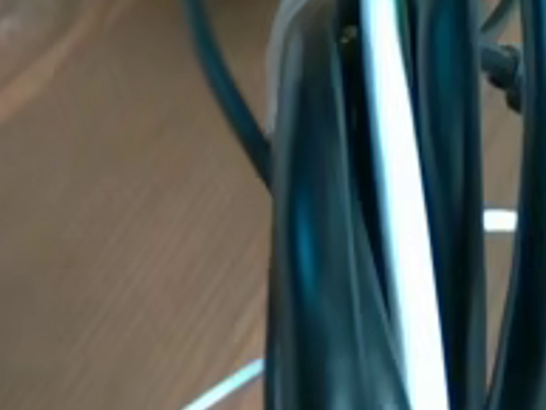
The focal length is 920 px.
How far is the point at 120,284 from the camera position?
0.450 meters

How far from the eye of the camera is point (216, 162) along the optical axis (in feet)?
1.670

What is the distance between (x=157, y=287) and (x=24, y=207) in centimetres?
7.6

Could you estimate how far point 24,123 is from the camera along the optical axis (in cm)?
50.3

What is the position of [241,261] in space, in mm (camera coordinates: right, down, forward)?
(-14, 28, 471)

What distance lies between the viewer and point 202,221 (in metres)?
0.482

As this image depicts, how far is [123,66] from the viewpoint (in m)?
0.542

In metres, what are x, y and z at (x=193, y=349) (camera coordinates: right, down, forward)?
(-0.034, 0.065, 0.435)

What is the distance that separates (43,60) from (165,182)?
0.350 feet

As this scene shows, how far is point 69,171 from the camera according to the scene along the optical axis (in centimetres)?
48.9

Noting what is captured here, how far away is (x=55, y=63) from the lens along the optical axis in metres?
0.533

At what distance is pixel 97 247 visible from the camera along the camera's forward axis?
461 mm

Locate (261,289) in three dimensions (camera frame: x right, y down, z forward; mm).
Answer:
(-4, 41, 462)

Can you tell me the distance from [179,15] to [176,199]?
0.147 meters

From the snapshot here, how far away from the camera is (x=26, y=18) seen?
553 millimetres

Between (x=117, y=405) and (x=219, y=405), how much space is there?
0.043 metres
